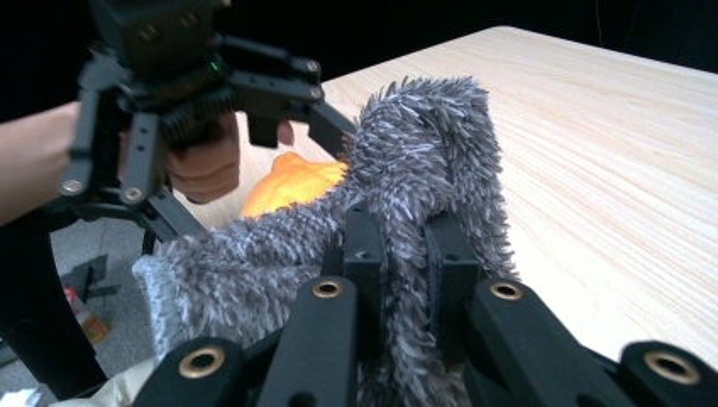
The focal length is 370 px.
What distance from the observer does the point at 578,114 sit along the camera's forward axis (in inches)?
15.17

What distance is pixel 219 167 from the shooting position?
0.22m

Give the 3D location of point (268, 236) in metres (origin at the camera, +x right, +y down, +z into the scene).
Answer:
(-0.023, 0.009, 0.096)

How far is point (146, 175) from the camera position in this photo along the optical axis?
0.481 feet

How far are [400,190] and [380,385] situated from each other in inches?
1.73

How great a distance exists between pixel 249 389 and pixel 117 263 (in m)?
1.56

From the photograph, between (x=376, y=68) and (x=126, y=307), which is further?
(x=126, y=307)

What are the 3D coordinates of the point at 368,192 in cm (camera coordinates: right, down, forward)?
(0.2, -0.3, 9.4)

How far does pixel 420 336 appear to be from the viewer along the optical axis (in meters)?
0.08

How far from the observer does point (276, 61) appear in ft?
0.67

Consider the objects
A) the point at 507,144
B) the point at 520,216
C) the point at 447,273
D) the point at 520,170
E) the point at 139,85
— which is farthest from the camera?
the point at 507,144

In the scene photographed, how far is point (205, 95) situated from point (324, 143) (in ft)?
0.21

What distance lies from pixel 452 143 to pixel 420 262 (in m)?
0.03

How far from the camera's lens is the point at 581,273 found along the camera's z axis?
0.24 metres

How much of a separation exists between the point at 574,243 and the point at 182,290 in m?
0.26

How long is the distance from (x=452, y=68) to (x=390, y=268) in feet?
1.67

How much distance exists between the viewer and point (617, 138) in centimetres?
34.2

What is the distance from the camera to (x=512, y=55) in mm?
535

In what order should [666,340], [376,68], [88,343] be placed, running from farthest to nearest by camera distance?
1. [376,68]
2. [88,343]
3. [666,340]

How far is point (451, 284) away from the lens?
74mm

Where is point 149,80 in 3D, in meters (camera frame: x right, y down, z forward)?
(-0.100, -0.059, 0.175)

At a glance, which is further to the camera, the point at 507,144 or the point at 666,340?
the point at 507,144

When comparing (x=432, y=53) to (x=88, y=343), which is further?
(x=432, y=53)
